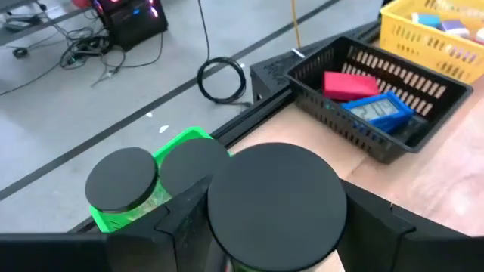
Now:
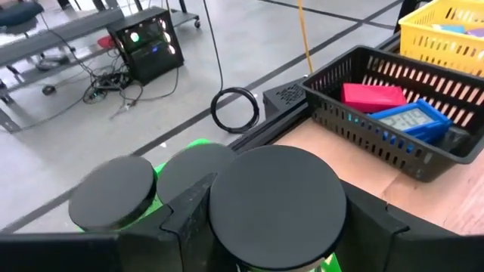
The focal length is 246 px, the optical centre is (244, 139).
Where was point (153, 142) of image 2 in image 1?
[138, 112]
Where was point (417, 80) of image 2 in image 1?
[389, 72]
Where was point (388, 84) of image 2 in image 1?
[365, 73]
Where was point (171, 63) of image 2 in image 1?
[154, 27]
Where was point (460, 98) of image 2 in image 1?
[423, 91]
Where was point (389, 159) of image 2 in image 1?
[359, 144]
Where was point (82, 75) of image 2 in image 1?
[57, 38]
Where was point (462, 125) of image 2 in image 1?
[423, 114]
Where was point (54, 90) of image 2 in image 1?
[27, 53]
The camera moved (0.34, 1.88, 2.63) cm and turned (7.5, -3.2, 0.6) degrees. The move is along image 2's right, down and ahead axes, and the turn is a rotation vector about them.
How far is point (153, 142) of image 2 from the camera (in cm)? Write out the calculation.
Same point in image 1: (138, 112)
Lens distortion: small
Corrected for the turn = (138, 112) rotated by (-7.5, 3.2, -0.6) degrees = (154, 146)
Shift in y = 146 - 142 = 4 px, too small to triangulate
Depth by eye ≈ 156.1 cm
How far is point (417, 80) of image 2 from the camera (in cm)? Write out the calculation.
Same point in image 1: (389, 72)
Lens distortion: small
Corrected for the turn = (389, 72) rotated by (-7.5, 3.2, -0.6) degrees = (403, 102)
Shift in y = 102 - 80 = 22 px
Pixels from centre = 102 - 139 = -37 px
Depth = (focal length * move down - pixels from centre * move ahead) / shift = (246 * 1.88 - (-37) * 2.63) / 22 = (462.48 - (-97.31)) / 22 = 559.79 / 22 = 25.4 cm
